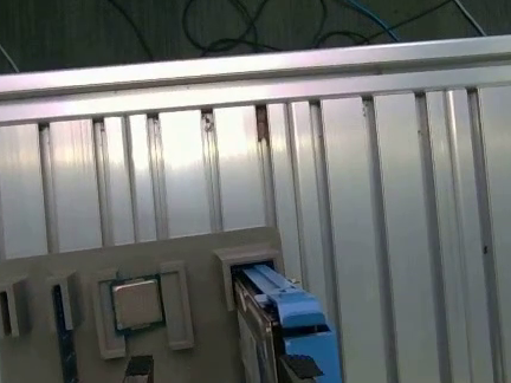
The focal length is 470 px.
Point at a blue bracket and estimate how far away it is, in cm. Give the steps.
Position in the image: (310, 336)
Endpoints: (283, 338), (324, 315)
Size in the image = √((324 - 283)² + (338 - 315)²) = 47 px
Real size ≈ 1.9 cm
Depth = focal length · real size / size in the image = 470 · 1.9 / 47 = 19.0 cm
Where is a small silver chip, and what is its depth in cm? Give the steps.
Position in the image: (136, 300)
Endpoints: (113, 307), (160, 300)
Size in the image = √((160 - 113)² + (307 - 300)²) = 48 px
Real size ≈ 3.2 cm
Depth = focal length · real size / size in the image = 470 · 3.2 / 48 = 31.3 cm
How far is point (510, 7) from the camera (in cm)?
122.2
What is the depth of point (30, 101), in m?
0.35
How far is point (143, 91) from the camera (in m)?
0.35
